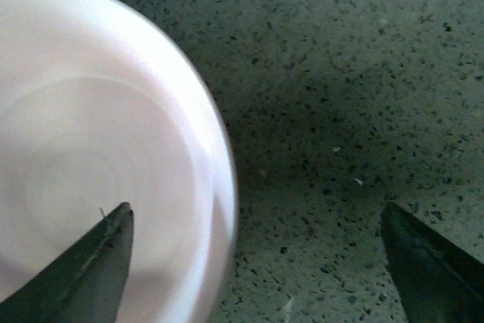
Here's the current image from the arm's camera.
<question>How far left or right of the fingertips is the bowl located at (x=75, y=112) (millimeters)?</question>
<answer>left: 62mm</answer>
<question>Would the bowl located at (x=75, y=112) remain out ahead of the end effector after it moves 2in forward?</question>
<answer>no</answer>
